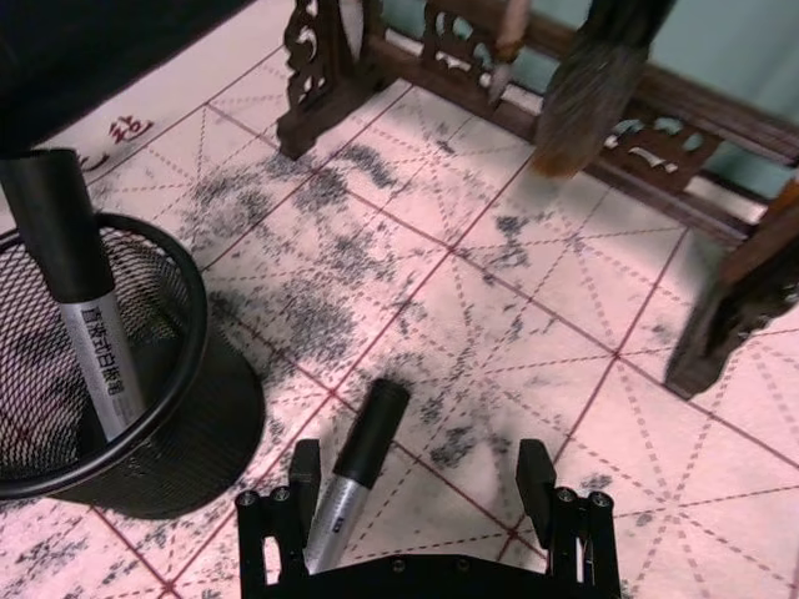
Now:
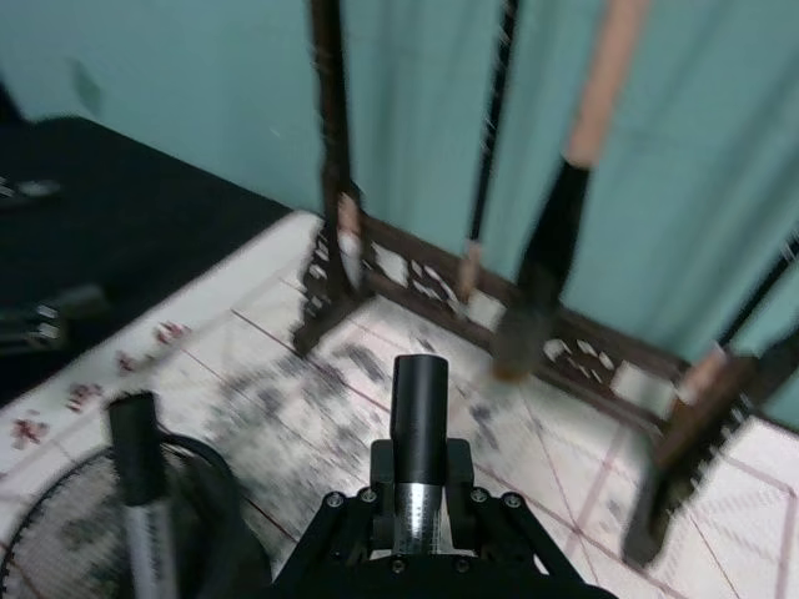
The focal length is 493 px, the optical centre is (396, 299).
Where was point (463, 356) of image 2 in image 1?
[492, 156]
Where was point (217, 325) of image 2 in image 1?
[188, 120]
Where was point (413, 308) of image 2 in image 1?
[434, 89]
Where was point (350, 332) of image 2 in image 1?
[352, 131]
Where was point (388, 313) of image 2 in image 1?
[398, 109]
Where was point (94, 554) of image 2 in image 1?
[55, 368]
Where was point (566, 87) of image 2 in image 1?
out of view
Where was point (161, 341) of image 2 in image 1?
[120, 138]
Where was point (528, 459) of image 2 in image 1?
[563, 278]
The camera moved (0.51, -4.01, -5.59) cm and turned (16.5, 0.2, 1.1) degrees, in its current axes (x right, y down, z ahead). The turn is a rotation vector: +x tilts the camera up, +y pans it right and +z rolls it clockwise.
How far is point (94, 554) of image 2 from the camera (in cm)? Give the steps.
Same point in image 1: (55, 368)
Lens distortion: small
With the camera's turn undone = (55, 368) rotated by (-16.5, -0.2, -1.1) degrees = (24, 531)
Shift in x = 24 - 94 = -70 px
Pixels from centre = 24 - 396 = -372 px
Depth = (focal length * move right - pixels from centre * move ahead) / shift = (493 * 0.51 - (-372) * (-5.59)) / (-70) = (251.43 - 2079.48) / (-70) = -1828.05 / (-70) = 26.1 cm
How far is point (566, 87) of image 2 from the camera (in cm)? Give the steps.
Same point in image 1: out of view, so can't triangulate
Depth by eye ≈ 29.8 cm
